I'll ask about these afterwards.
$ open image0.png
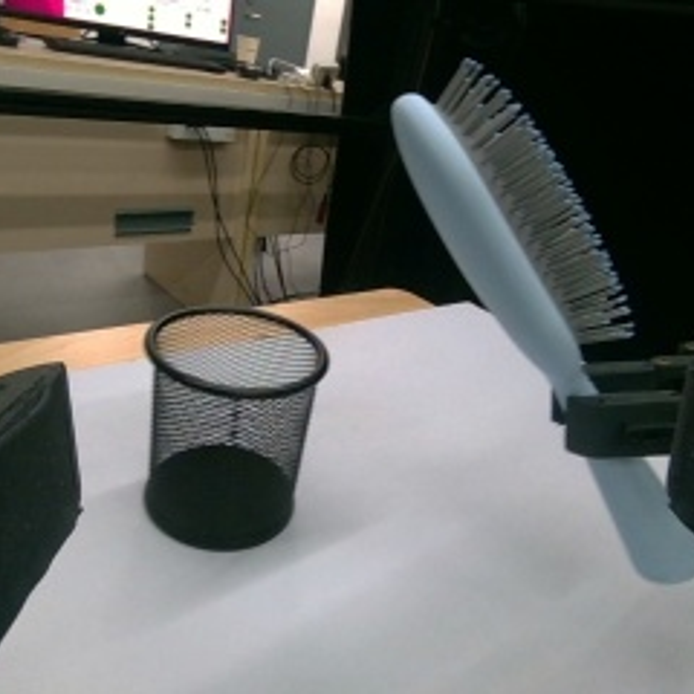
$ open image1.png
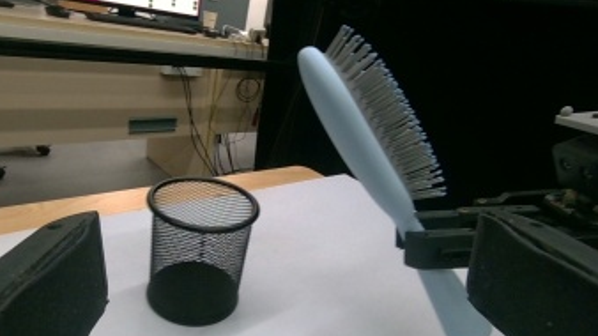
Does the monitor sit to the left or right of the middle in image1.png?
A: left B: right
A
